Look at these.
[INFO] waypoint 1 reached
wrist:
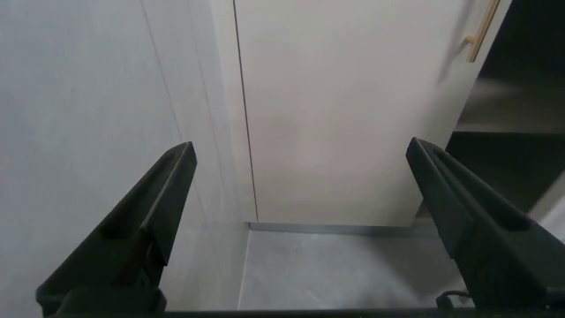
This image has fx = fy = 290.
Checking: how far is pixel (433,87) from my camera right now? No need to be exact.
About 19 inches from the camera.
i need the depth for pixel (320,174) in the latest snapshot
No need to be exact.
Depth: 25 inches.
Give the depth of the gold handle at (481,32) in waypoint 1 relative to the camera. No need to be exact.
The camera is 16 inches from the gold handle at (481,32) in waypoint 1.
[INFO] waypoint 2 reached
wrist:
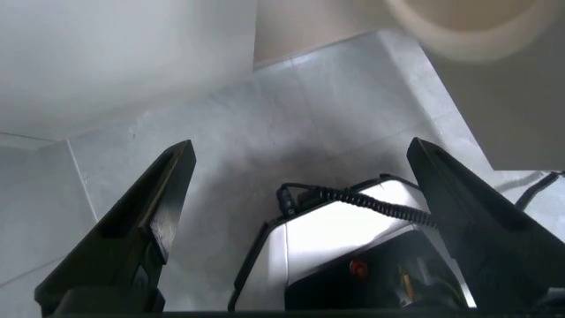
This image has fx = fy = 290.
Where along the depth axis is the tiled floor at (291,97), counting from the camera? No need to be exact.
28 inches, roughly.
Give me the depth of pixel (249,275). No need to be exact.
I'd estimate 18 inches.
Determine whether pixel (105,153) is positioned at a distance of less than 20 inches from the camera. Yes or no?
No.
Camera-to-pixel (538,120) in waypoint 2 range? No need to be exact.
I'd estimate 19 inches.
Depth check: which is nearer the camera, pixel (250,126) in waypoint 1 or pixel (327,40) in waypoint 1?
Going with pixel (327,40) in waypoint 1.
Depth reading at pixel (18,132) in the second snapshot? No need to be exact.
Pixel (18,132) in the second snapshot sits about 17 inches away.
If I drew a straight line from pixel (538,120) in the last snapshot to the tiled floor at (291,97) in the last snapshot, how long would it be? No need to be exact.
I'd say 19 inches.
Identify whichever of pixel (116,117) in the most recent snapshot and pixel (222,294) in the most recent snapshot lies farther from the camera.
It's pixel (222,294) in the most recent snapshot.
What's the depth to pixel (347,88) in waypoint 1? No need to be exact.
Around 19 inches.
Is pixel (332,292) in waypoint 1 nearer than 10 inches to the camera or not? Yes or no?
No.
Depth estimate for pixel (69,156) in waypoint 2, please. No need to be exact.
It's 25 inches away.
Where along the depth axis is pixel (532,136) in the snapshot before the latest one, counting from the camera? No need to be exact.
The camera is 22 inches from pixel (532,136) in the snapshot before the latest one.
